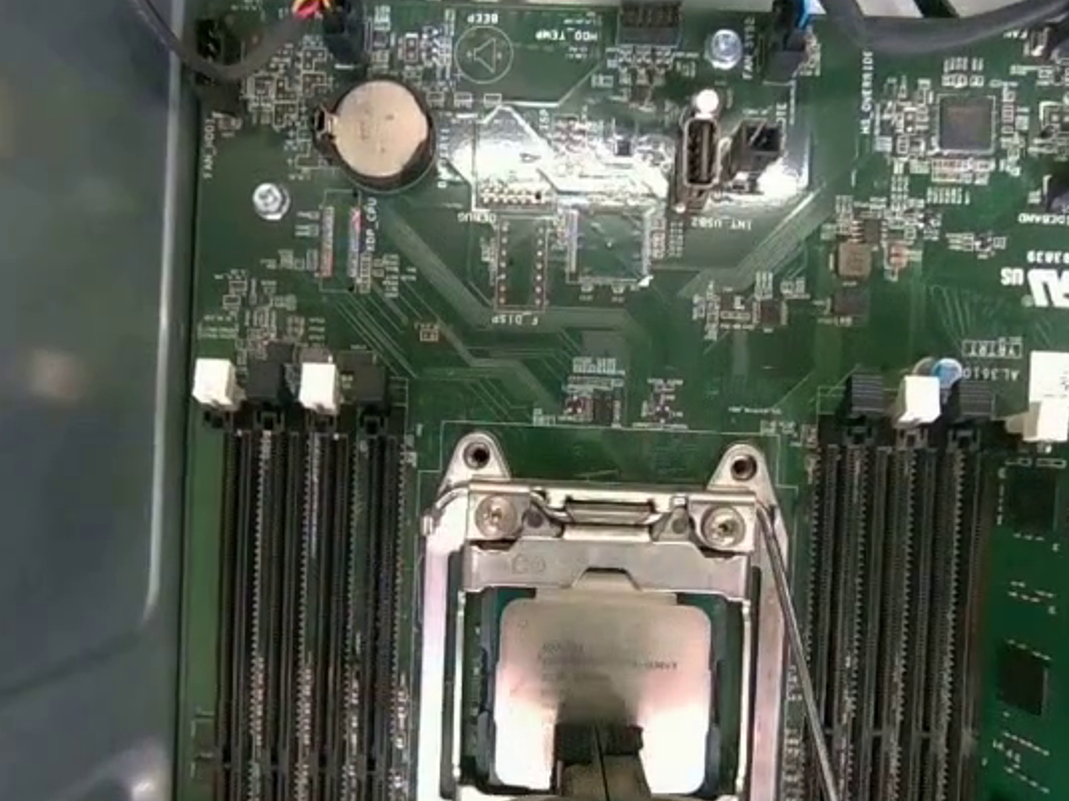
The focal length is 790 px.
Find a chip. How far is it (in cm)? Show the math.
Location: (966, 116)
Opposite edges: (938, 124), (992, 124)
Apparent size = 992 - 938 = 54 px
True size ≈ 1.1 cm
Depth = focal length * true size / apparent size = 790 * 1.1 / 54 = 16.1 cm
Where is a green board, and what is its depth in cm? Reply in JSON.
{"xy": [538, 303], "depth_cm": 16.6}
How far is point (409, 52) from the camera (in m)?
0.166
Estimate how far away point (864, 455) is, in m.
0.162
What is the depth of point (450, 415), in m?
0.167
